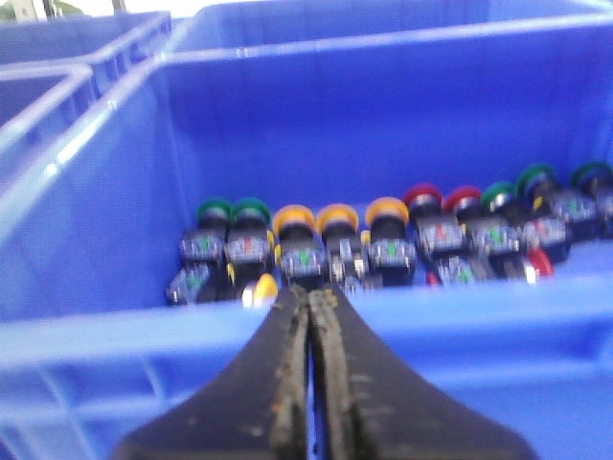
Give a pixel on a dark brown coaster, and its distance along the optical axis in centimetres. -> I can't spot any dark brown coaster.
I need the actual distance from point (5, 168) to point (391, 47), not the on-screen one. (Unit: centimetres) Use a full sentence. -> The 3D distance between point (5, 168) and point (391, 47) comes to 29.0 centimeters.
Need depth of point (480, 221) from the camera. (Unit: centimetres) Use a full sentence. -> The distance from the camera to point (480, 221) is 39.0 centimeters.
